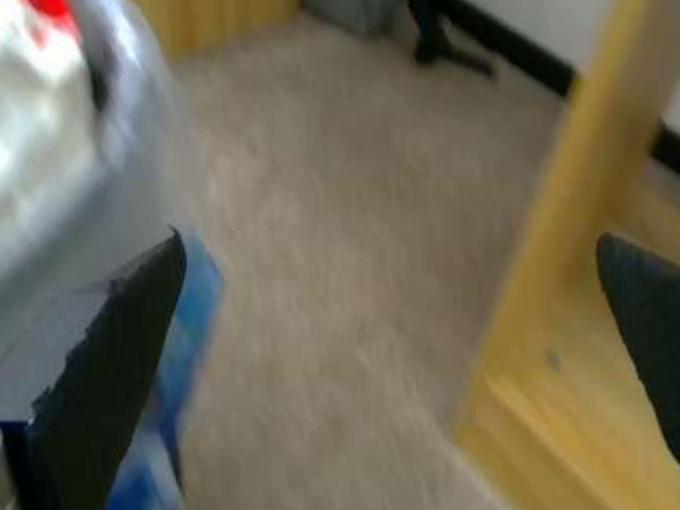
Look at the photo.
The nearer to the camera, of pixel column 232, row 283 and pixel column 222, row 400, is pixel column 222, row 400.
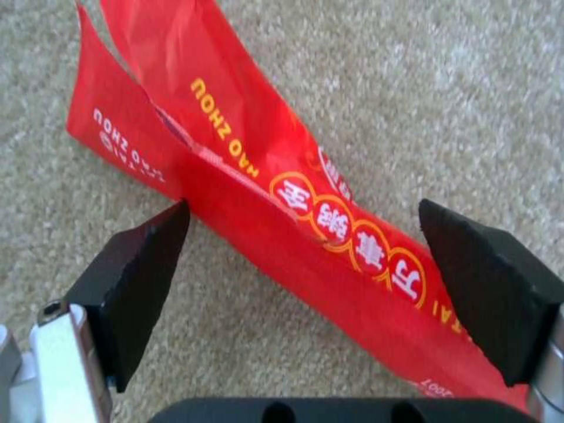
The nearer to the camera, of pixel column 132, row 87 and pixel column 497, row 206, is pixel column 132, row 87.
